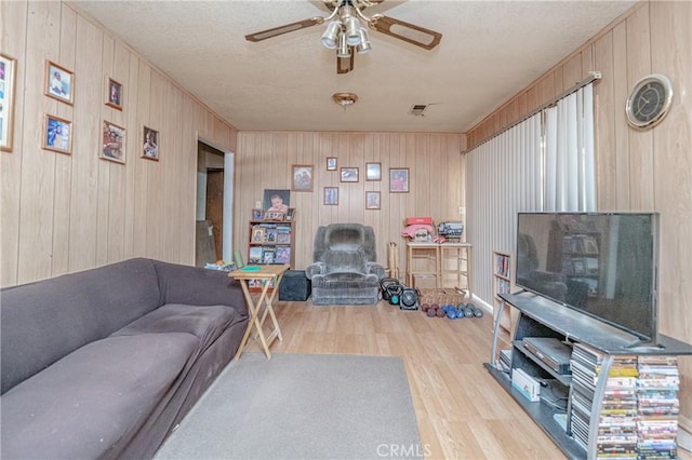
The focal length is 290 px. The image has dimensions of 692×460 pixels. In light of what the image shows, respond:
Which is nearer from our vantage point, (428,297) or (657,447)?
(657,447)

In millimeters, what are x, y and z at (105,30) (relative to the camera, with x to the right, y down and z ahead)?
(-1805, -1497, 2160)

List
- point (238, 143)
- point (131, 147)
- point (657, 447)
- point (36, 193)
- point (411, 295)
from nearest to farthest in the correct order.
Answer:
point (657, 447), point (36, 193), point (131, 147), point (411, 295), point (238, 143)

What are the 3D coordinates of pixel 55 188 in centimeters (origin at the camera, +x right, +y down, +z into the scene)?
(-187, -27, 185)

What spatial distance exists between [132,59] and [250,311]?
240 cm

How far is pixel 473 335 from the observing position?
2.97m

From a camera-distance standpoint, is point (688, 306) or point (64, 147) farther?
point (64, 147)

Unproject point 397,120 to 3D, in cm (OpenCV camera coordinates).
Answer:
(74, -158, 414)

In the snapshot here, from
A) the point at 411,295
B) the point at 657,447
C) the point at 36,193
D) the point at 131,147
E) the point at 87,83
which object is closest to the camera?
the point at 657,447

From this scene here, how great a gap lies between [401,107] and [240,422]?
11.7 ft

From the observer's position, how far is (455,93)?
3.22 meters

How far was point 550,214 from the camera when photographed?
79.6 inches

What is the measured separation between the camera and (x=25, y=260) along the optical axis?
1.69 metres

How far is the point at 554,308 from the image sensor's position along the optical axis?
78.7 inches

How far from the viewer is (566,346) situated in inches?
74.1

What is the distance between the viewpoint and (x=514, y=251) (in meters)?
3.12

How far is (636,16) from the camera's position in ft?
5.99

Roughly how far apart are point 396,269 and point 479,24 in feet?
10.8

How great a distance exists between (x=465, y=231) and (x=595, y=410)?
11.5 feet

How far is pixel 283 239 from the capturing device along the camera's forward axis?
4.53 metres

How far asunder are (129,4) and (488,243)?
4.16 metres

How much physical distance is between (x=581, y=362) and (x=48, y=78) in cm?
347

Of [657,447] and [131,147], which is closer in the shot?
[657,447]
